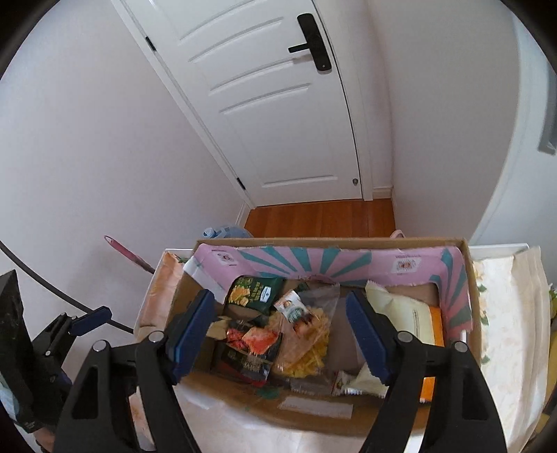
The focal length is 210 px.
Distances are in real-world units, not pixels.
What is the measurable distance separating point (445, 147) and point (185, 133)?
1122 millimetres

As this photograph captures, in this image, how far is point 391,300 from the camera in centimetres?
18.0

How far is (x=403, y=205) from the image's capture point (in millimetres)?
814

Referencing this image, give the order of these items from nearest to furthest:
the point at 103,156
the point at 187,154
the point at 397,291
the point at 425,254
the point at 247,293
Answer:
the point at 425,254
the point at 397,291
the point at 247,293
the point at 103,156
the point at 187,154

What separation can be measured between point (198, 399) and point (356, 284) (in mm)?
223

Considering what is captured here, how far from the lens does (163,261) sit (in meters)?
0.380

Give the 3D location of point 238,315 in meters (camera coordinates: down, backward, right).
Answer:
(0.111, -0.290, -0.059)

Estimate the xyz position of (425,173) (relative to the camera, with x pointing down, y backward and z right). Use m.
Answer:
(-0.167, -0.443, 0.380)

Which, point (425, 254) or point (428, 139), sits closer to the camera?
point (425, 254)

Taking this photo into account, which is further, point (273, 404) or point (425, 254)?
point (425, 254)

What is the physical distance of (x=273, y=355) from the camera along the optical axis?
0.206 m

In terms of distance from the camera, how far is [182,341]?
7.0 cm

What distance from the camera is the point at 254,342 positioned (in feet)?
0.719

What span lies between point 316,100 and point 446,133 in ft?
2.284

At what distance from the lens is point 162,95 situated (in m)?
0.772

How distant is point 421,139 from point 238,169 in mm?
1053

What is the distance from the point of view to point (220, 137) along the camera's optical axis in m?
1.059
